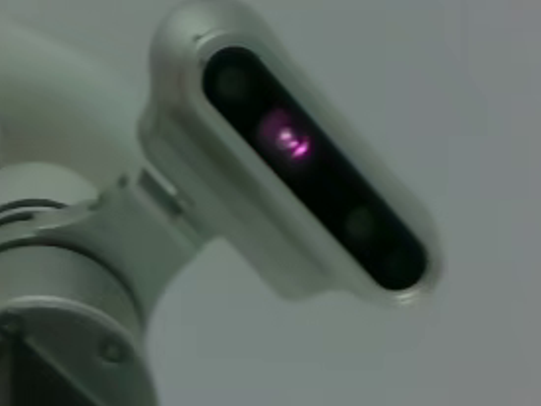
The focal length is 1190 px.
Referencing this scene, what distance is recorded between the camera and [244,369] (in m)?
0.726

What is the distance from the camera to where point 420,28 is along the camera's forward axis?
2.296 feet

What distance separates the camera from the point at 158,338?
0.709m

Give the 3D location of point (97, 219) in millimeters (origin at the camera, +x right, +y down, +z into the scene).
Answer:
(-46, 4, 316)

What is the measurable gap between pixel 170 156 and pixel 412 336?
1.512 feet

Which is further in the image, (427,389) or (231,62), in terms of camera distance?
(427,389)

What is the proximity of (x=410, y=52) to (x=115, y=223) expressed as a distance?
0.415m

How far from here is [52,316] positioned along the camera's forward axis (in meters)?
0.280

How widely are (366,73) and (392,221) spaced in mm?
418

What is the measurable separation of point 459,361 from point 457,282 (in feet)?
0.168

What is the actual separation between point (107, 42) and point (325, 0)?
0.413ft

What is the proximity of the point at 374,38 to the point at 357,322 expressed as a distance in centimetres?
17.1

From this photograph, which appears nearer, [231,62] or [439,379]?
[231,62]

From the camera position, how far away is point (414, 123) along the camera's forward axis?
0.712 metres

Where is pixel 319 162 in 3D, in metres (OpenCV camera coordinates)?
(0.012, -0.010, 0.288)

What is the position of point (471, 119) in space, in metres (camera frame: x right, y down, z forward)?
(0.117, -0.049, 0.718)

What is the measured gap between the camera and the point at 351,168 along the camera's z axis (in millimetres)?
290

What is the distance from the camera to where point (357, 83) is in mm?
700

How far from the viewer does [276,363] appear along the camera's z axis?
73.0 cm

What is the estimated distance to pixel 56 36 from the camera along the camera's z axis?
662mm
